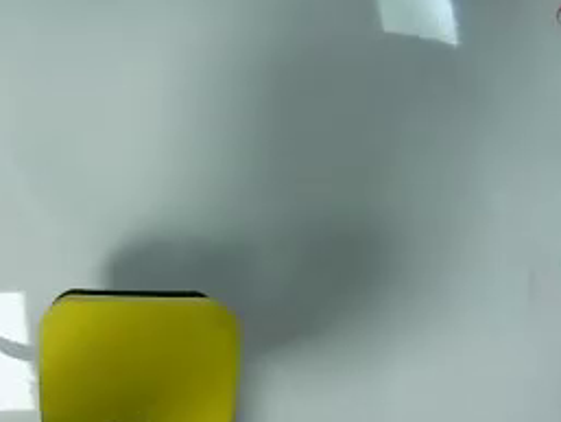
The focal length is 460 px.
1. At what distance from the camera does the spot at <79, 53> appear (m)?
I'd estimate 0.152 meters.
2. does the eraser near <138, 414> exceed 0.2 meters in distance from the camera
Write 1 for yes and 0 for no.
0
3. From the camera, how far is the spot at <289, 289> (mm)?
175 millimeters or so.
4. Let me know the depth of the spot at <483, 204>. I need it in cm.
The spot at <483, 204> sits about 20.9 centimeters away.
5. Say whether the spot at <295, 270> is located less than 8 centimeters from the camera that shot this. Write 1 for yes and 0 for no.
0
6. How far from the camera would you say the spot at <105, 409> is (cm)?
I'd say 8.8 centimeters.
